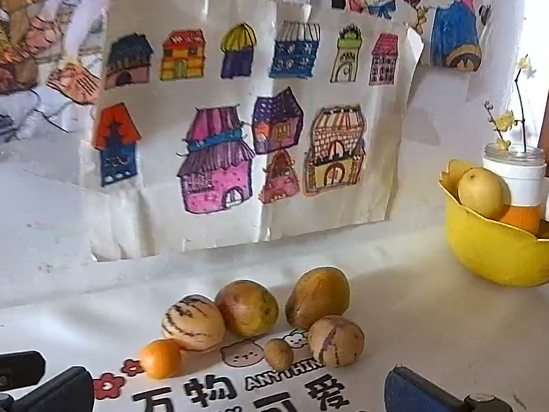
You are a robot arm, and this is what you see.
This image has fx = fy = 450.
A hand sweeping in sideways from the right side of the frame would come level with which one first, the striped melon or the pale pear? The pale pear.
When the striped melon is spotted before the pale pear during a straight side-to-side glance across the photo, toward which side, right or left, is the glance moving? Right.
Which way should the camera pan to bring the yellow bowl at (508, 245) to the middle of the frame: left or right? Right.
